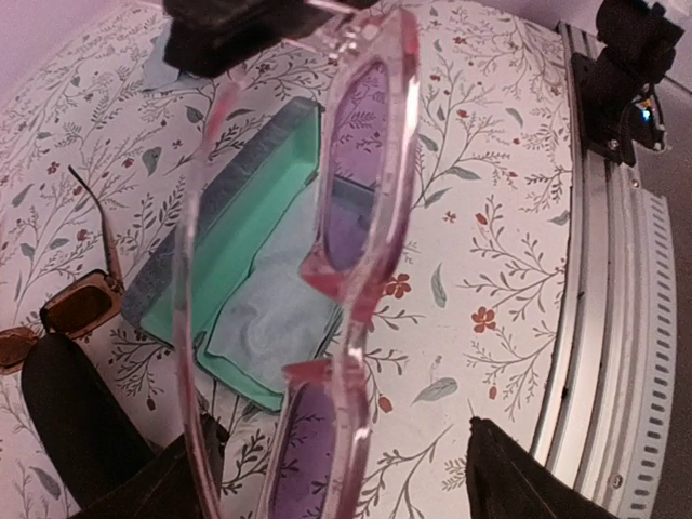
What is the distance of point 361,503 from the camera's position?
0.594ft

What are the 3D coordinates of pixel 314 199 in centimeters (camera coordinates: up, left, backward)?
(3.7, 2.0, -24.9)

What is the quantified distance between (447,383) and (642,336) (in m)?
0.175

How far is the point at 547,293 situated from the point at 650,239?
146 mm

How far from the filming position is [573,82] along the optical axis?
0.362m

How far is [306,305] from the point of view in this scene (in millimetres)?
226

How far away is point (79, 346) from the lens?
202mm

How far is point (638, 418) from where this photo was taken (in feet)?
0.636

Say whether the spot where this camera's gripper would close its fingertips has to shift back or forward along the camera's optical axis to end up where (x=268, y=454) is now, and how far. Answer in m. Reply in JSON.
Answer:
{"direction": "forward", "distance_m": 0.099}

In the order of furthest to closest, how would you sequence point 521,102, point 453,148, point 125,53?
1. point 125,53
2. point 521,102
3. point 453,148

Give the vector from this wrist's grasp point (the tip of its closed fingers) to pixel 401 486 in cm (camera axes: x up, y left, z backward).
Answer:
(-8.4, -3.4, -9.2)

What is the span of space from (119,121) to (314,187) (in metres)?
0.234

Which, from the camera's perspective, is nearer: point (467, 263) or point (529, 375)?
point (529, 375)

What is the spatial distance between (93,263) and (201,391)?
138 millimetres

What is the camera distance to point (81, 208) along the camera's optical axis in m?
0.266

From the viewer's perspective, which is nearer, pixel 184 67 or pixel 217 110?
pixel 184 67

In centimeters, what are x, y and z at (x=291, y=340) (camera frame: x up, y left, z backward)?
(-5.1, 3.1, -21.5)

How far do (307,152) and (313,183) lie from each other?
0.026 m

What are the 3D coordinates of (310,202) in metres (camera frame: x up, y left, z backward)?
(0.035, 0.022, -0.248)

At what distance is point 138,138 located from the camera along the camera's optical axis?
0.301 meters

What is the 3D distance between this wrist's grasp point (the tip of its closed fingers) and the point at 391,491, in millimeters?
129

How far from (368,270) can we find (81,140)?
1.249 feet

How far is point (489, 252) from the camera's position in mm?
255

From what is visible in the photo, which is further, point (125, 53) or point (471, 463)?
point (125, 53)

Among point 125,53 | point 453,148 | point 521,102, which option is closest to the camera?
point 453,148

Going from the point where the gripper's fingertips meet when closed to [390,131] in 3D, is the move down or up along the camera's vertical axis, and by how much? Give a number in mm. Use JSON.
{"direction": "up", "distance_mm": 75}

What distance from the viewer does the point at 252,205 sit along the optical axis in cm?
20.0
